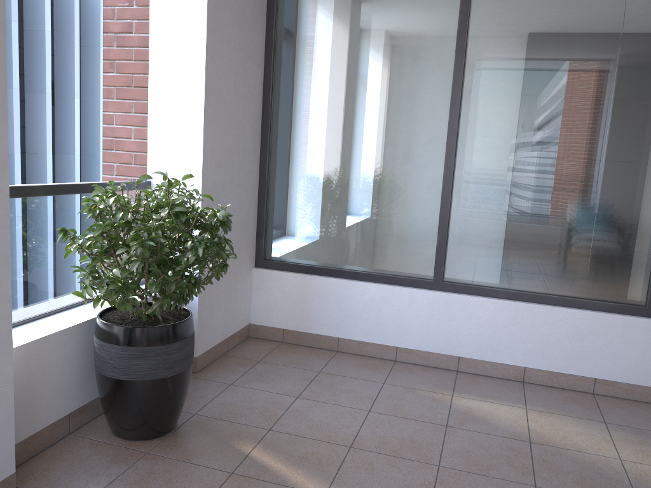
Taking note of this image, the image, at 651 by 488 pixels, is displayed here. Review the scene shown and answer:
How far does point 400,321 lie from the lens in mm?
3675

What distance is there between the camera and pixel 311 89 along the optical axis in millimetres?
3711

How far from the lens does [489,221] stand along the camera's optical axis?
11.5ft

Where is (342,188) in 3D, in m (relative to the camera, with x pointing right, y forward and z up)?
(0.12, 3.74, 0.37)

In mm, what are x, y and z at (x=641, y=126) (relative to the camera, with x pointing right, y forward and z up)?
(1787, 3186, 663)

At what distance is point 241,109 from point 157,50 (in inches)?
24.3

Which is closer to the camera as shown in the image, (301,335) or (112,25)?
(112,25)

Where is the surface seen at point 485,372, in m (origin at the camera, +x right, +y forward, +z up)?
(1.01, 3.56, -0.81)

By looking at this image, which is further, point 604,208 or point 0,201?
point 604,208

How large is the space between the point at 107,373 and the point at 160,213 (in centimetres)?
73

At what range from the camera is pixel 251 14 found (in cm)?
350

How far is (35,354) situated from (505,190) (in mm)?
2670

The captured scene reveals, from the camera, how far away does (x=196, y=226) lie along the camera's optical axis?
2451 mm

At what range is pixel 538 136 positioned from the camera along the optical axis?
11.0 ft

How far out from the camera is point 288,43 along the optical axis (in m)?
3.71

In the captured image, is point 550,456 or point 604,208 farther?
point 604,208

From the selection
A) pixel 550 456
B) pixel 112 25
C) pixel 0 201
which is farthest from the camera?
pixel 112 25

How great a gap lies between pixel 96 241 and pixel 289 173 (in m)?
1.60

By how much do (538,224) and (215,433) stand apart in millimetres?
2205

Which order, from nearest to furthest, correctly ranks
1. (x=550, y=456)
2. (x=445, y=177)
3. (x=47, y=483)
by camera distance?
(x=47, y=483) < (x=550, y=456) < (x=445, y=177)

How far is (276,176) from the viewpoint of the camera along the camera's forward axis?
3859 mm

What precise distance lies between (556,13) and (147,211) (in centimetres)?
253

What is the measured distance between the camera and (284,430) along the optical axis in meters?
2.70
